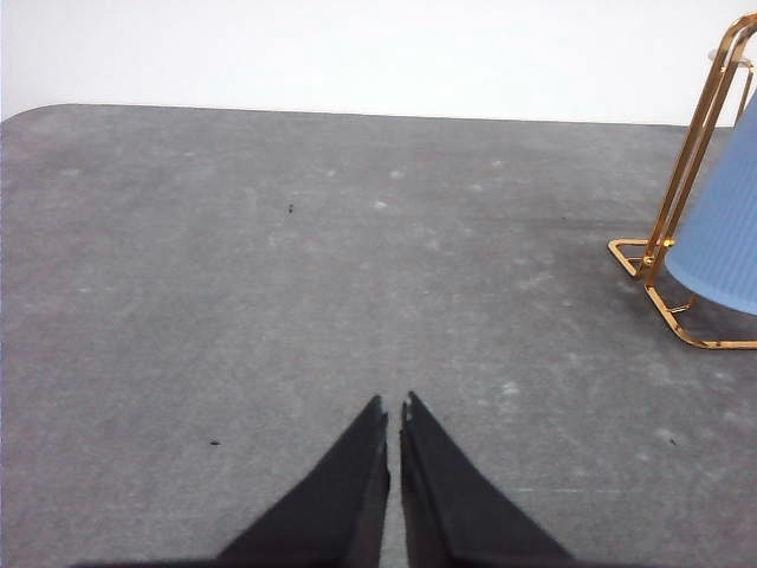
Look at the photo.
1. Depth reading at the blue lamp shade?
29.0 cm or so.
